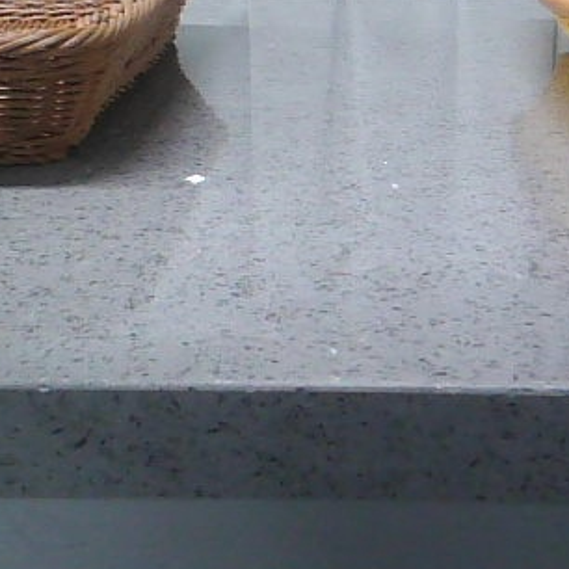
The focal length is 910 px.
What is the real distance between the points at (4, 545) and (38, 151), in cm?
17.9
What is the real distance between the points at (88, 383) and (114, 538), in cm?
7.2
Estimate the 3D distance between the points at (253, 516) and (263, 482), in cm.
3.4
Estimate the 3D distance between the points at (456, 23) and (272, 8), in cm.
17.1
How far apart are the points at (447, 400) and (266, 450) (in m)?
0.05
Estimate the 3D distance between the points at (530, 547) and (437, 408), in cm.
7.7
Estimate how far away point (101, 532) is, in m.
0.30
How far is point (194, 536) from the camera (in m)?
0.29
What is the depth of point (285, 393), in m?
0.25
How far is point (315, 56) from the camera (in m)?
0.85
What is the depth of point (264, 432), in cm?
25.7
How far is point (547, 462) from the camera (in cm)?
25.8
